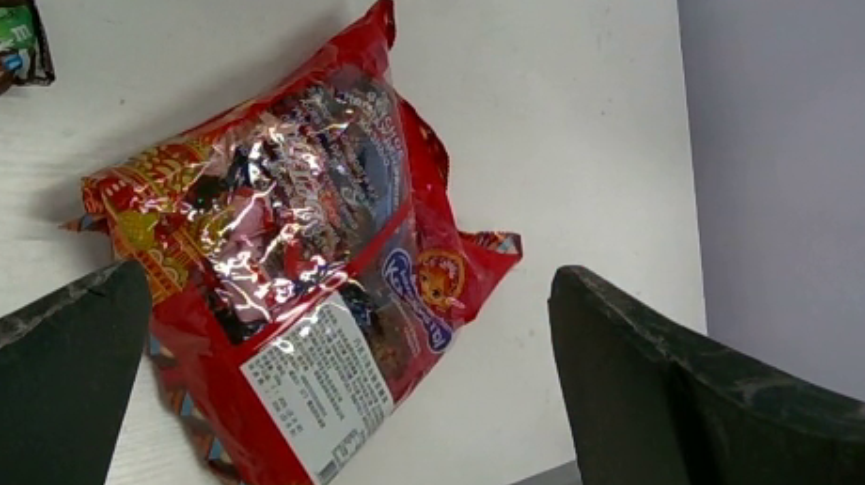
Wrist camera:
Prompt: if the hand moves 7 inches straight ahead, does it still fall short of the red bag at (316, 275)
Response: no

